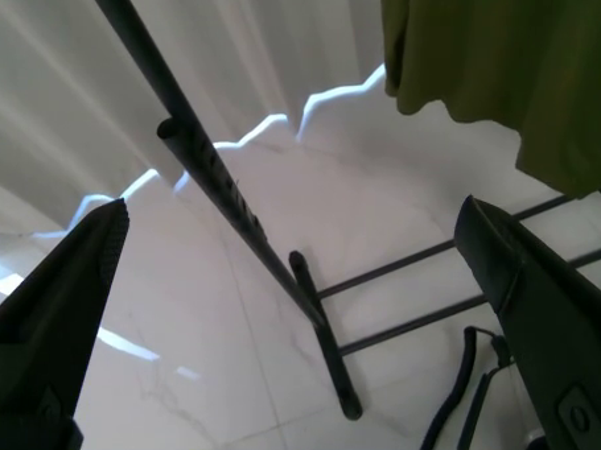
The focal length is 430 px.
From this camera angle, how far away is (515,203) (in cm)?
108.5

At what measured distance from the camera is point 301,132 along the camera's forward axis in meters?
1.329

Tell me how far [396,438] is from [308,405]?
0.195 metres

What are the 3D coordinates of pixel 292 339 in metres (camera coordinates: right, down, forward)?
(-0.021, 0.280, 1.045)

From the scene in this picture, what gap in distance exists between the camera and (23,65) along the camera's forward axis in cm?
90.5

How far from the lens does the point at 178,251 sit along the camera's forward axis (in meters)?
1.222

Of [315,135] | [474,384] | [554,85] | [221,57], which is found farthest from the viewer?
[315,135]

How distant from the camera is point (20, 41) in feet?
2.835

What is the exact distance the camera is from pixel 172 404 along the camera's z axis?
102.7cm

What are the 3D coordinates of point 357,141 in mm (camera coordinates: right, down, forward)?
(163, -242, 1271)

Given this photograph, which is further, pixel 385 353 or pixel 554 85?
pixel 385 353

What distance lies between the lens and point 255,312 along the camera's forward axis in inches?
43.08

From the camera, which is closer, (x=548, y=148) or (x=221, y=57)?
(x=548, y=148)

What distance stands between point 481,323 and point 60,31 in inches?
44.13

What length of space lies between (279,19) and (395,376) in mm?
887

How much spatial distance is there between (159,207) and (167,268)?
8.43 inches

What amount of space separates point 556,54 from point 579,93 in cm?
5.0

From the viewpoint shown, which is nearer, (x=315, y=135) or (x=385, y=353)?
(x=385, y=353)

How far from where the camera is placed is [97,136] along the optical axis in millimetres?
1147

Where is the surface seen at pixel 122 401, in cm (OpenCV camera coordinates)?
(-45.6, 45.4, 105.1)

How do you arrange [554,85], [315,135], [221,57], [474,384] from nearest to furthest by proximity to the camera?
[554,85]
[474,384]
[221,57]
[315,135]

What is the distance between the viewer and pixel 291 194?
1.238 metres

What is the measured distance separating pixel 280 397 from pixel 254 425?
3.38 inches
